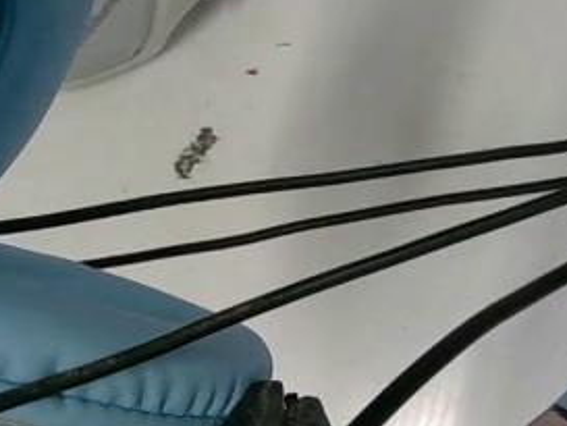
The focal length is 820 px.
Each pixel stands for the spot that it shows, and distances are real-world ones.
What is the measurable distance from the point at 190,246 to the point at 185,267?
0.011 meters

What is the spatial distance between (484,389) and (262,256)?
123mm

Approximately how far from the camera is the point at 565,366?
348 mm

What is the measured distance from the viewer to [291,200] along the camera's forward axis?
399 mm

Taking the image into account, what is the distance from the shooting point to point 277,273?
0.395 metres

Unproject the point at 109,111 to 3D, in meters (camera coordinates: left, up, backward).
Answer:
(0.090, 0.052, -0.437)

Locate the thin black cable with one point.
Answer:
(468,329)

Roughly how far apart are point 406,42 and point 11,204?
8.76 inches

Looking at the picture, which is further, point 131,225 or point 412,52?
point 131,225

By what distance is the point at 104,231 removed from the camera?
1.398 ft

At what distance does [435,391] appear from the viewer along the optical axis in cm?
36.3

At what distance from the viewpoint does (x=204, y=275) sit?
406 millimetres

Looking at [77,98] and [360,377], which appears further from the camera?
[77,98]

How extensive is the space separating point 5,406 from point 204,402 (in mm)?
35

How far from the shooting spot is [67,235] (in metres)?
0.432

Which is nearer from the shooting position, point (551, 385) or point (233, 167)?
point (551, 385)

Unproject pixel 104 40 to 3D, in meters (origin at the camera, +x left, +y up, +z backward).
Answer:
(0.082, 0.078, -0.390)

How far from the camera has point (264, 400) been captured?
0.434 feet
